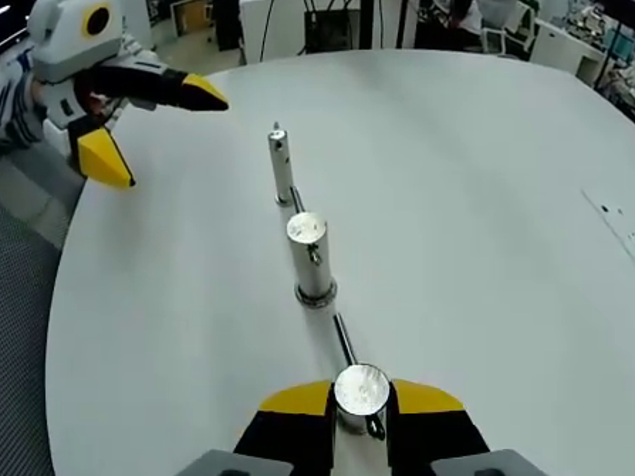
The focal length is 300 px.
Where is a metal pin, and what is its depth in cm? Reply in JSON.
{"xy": [306, 229], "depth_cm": 14.0}
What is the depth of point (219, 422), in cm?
14.1
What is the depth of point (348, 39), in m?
2.022
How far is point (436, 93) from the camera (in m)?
0.383
